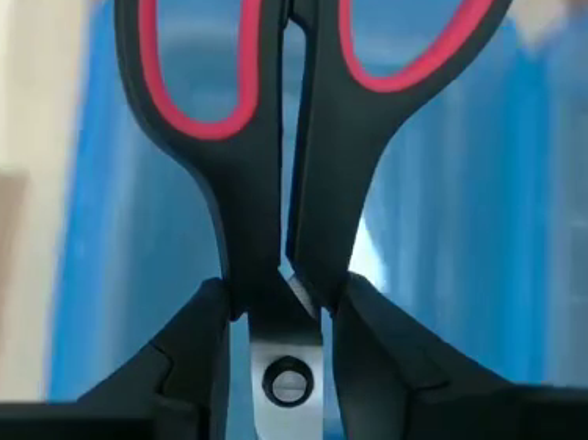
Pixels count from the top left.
Is the gap between the camera and the scissors located at [317, 104] smaller than 0.07 m? Yes or no?
Answer: no
closest to cam between the point at [290, 384] and the point at [551, 33]?
Answer: the point at [290, 384]
Is it the case that the point at [149, 115] is closer to the camera than the point at [406, 304]? Yes or no?
Answer: yes
Judging from the image, how far is the scissors located at [317, 104] from the point at [551, 33]?
Answer: 0.165 m
